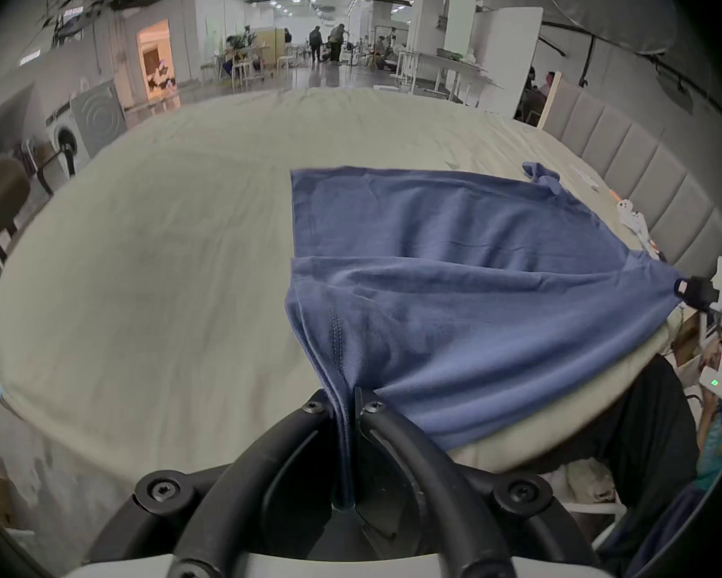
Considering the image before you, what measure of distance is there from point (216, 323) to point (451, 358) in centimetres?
17.5

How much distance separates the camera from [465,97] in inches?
114.65

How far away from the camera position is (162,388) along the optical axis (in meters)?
0.132

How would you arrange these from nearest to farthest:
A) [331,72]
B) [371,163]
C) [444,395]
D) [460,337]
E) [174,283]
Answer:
[444,395]
[460,337]
[174,283]
[371,163]
[331,72]

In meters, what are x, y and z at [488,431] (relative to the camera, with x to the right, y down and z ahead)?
(0.089, 0.097, 0.137)

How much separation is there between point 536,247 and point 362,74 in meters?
6.223

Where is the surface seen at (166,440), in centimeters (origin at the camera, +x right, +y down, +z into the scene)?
(-13.0, 10.7, 11.2)

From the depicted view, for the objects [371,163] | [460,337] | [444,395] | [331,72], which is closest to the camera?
[444,395]

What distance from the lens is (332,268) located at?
18.6 cm

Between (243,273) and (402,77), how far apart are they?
592.4cm

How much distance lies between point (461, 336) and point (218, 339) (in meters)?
0.178

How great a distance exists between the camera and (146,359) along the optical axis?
5.57 inches

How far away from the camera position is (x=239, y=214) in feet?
0.805

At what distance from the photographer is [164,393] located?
13.1cm

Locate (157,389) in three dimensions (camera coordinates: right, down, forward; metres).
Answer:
(-0.149, 0.076, 0.131)

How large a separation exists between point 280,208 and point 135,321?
192 mm

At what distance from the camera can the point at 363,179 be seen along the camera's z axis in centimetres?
28.6

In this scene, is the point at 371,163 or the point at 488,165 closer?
the point at 371,163

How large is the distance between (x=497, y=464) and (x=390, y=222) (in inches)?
9.13

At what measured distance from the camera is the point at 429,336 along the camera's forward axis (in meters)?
0.157

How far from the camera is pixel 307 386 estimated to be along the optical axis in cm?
15.4

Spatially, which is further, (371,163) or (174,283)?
(371,163)

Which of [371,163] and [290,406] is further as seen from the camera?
[371,163]
